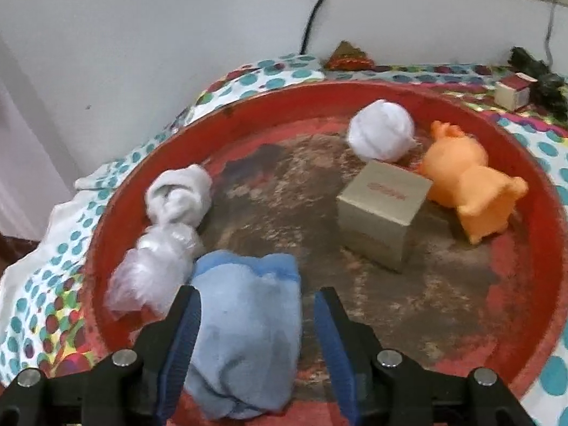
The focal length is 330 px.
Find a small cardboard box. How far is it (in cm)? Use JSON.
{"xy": [377, 206], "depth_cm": 17.2}
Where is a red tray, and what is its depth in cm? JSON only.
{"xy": [464, 306], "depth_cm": 15.7}
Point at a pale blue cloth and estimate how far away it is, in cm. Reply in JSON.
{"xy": [248, 345], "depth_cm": 13.6}
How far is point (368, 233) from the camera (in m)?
0.183
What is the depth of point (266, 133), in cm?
33.1
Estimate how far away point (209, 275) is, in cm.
18.3
